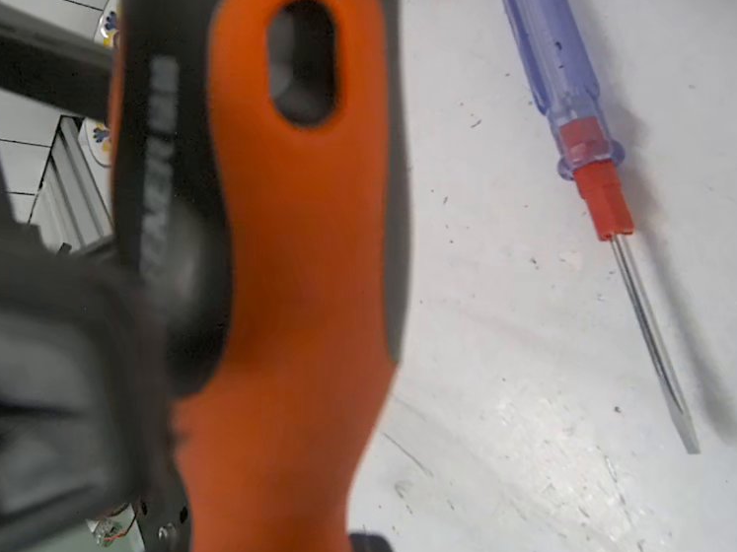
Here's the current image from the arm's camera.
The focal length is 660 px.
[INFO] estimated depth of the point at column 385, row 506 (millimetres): 307
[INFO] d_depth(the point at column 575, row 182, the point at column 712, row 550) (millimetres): 33
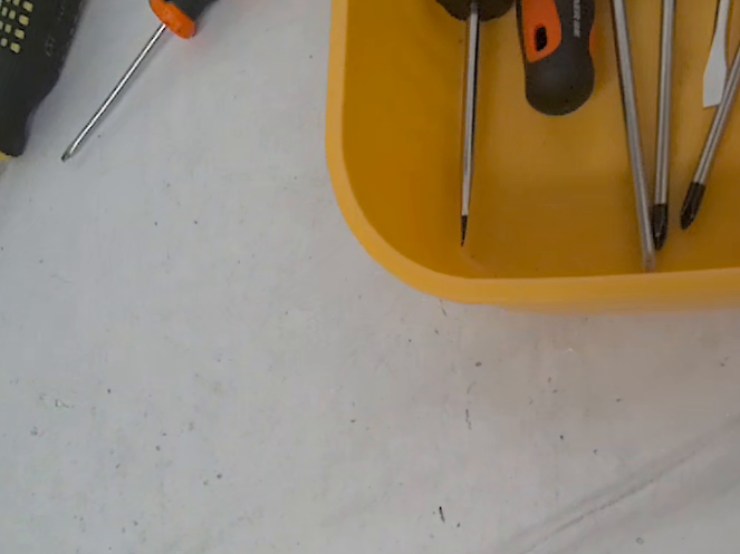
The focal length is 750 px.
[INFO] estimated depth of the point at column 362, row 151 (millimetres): 224
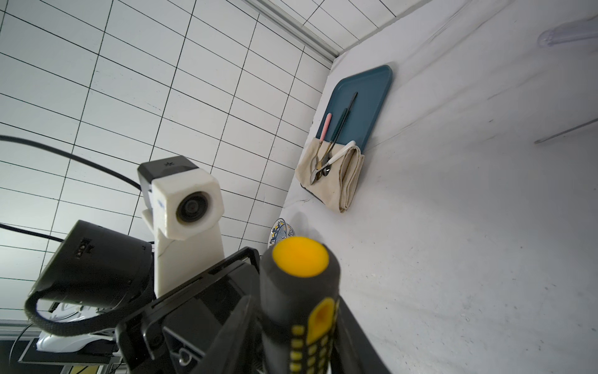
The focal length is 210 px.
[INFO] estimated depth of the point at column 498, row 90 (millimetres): 265
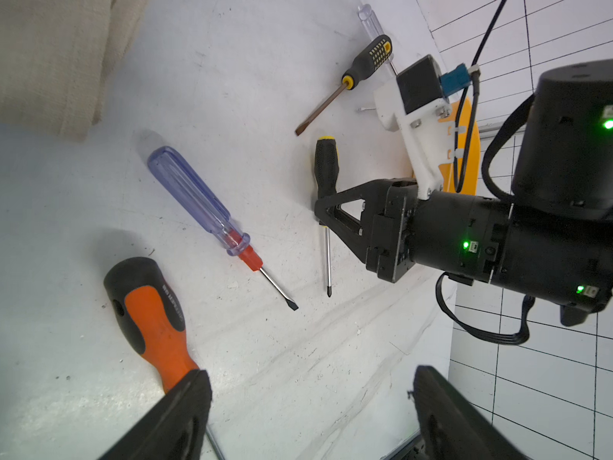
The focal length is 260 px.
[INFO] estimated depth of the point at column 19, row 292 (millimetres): 123
